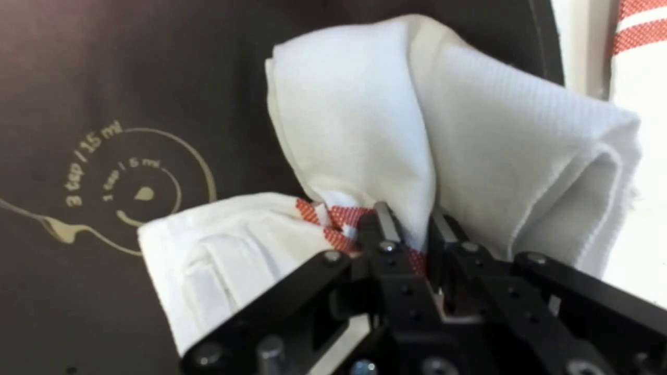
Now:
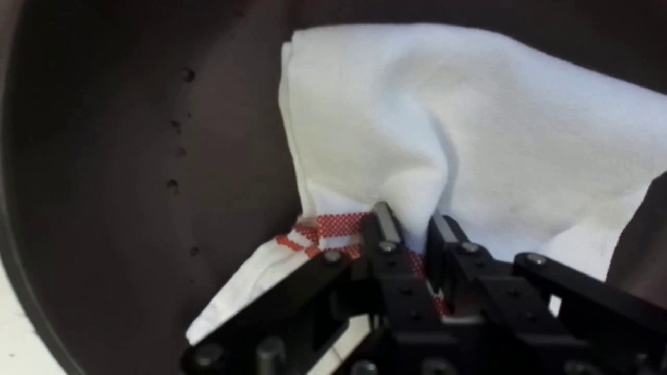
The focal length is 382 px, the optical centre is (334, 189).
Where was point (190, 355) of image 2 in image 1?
on the gripper
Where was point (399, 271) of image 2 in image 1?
on the gripper
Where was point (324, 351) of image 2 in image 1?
on the gripper
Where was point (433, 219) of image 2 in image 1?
moved
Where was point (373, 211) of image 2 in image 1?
moved
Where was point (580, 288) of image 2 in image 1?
on the gripper
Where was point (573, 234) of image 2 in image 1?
hidden
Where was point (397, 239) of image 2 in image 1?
on the gripper
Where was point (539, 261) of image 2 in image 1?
on the gripper
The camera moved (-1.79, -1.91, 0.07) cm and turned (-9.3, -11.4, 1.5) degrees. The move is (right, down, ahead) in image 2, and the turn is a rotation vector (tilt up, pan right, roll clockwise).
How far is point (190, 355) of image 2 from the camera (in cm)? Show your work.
In image 1: it moves with the camera, so can't triangulate
Estimated depth ≈ 8.2 cm
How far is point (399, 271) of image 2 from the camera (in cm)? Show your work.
In image 1: it moves with the camera, so can't triangulate
Estimated depth ≈ 11.3 cm
